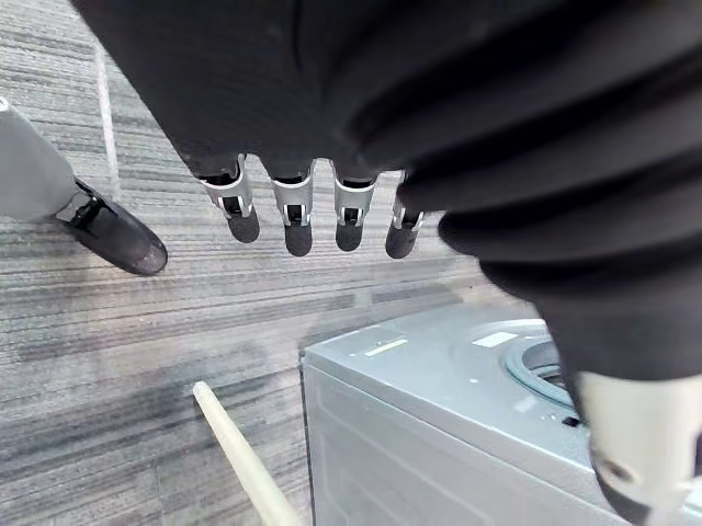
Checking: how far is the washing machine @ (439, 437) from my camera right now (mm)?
around 373 millimetres

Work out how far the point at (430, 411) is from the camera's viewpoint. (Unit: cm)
around 37.8 centimetres

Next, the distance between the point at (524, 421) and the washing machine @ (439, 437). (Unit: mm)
around 97 millimetres

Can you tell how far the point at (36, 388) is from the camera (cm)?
around 43.8 centimetres

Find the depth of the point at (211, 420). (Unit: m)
around 0.434 metres

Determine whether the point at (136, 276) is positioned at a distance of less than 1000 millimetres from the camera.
yes

